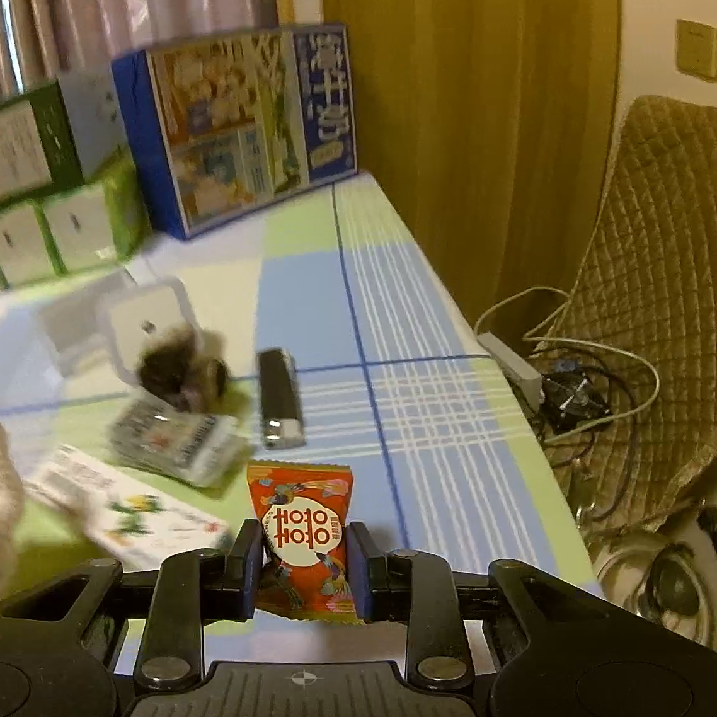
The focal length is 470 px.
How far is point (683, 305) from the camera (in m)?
0.47
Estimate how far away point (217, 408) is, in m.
0.28
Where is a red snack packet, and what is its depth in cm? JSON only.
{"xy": [304, 532], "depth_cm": 13.6}
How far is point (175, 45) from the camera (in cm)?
34.5
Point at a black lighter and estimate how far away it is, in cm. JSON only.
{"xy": [278, 399], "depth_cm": 29.3}
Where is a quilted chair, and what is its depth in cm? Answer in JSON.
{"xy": [694, 312], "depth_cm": 44.9}
